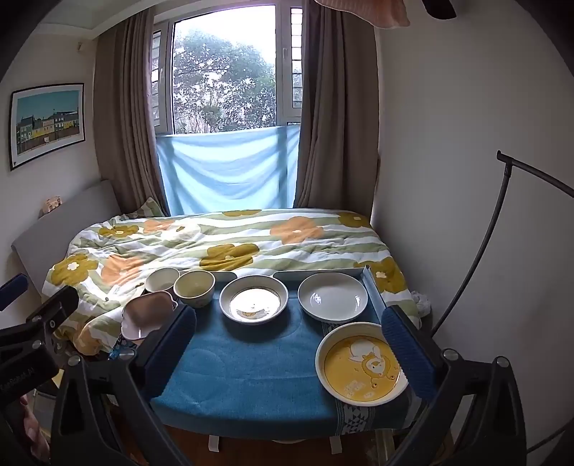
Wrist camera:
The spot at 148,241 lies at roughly 111.4 cm from the camera.
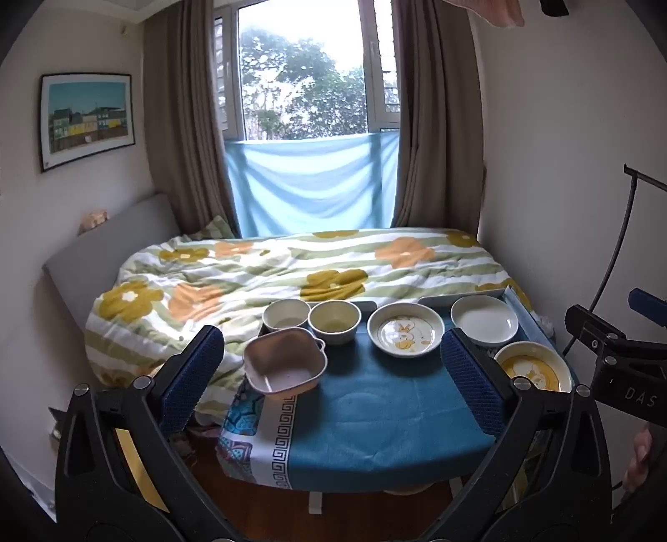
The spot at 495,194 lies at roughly 121.2 cm from the camera.
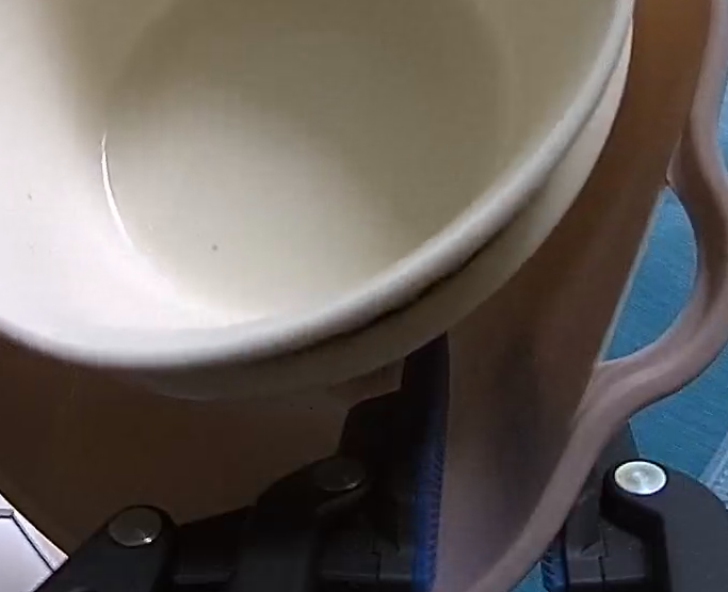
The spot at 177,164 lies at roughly 12.4 cm from the camera.
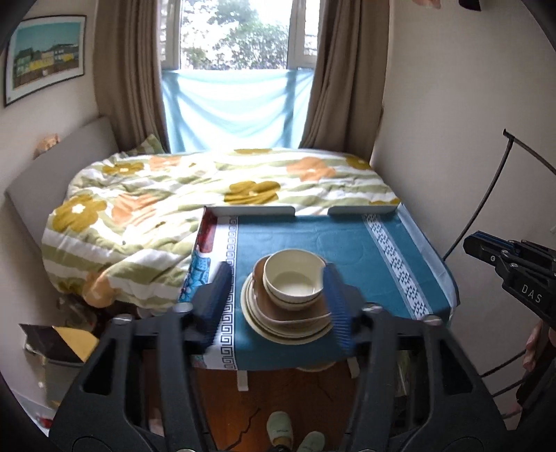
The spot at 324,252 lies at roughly 56.3 cm from the camera.
